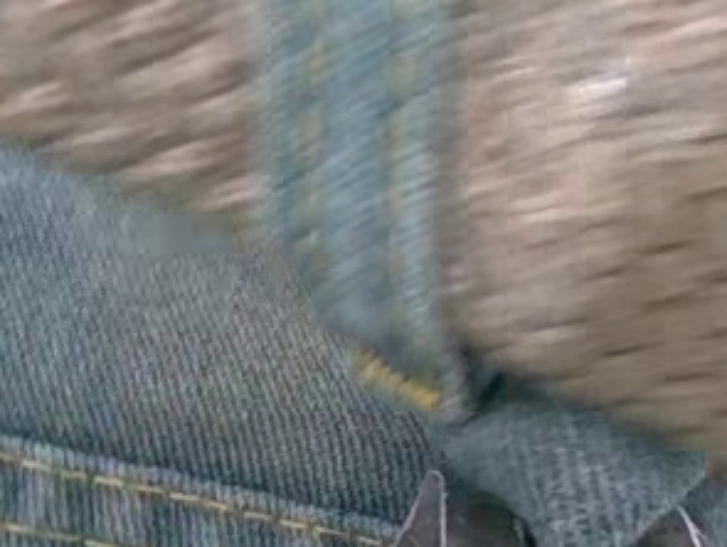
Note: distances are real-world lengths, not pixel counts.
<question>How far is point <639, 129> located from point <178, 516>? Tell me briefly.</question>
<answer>Best guess: 6.2 cm.</answer>
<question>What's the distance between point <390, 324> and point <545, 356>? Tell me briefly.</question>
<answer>1.3 cm or so.</answer>
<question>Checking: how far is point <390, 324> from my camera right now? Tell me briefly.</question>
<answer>About 7.8 cm from the camera.</answer>
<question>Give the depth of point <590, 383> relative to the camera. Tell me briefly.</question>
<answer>It's 7.3 cm away.</answer>
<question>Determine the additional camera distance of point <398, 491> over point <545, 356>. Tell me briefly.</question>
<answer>Point <398, 491> sits 3.0 cm further back.</answer>
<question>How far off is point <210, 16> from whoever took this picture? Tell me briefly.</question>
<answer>7.3 cm, roughly.</answer>
